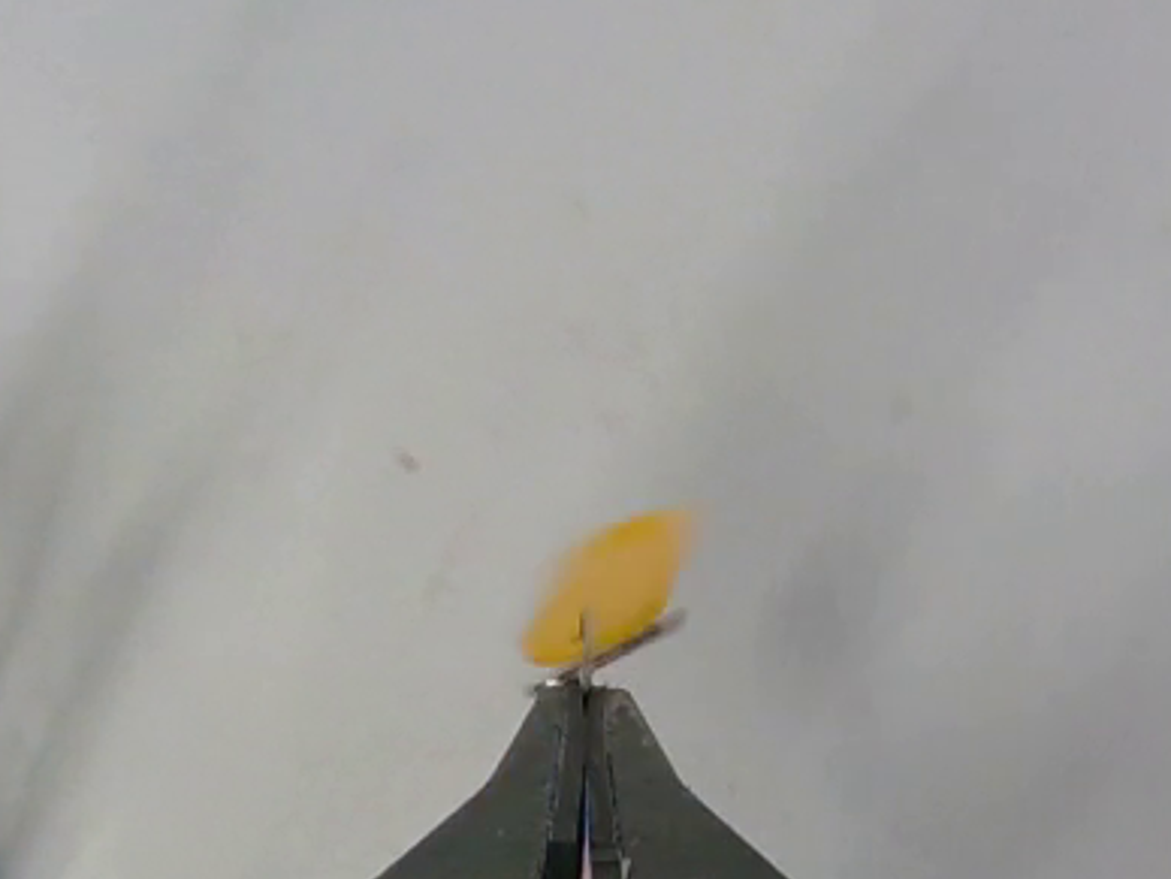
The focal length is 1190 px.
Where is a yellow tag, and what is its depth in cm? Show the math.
Position in the image: (614, 587)
Opposite edges: (522, 640), (687, 545)
Apparent span = sqrt((687 - 522)^2 + (640 - 545)^2) = 190 px
Actual span: about 5.0 cm
Depth = focal length * actual span / apparent span = 1190 * 5.0 / 190 = 31.3 cm
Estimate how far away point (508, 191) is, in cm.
34.4
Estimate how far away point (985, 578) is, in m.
0.286
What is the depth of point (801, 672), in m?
0.292
